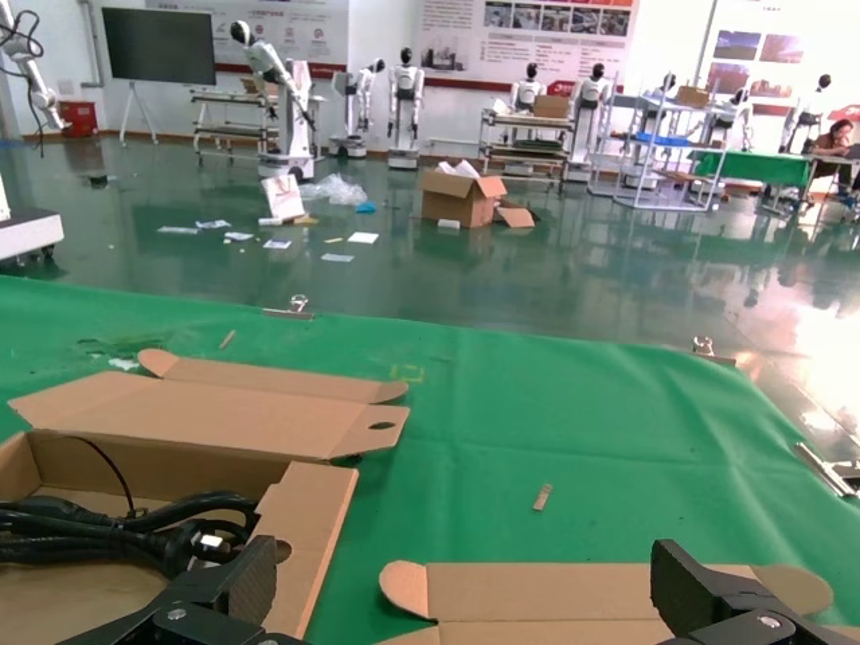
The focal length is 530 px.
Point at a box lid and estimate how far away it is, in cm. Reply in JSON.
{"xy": [175, 368], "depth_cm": 59.2}
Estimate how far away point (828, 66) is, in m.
4.82
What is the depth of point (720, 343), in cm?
266.7
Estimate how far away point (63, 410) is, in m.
0.44
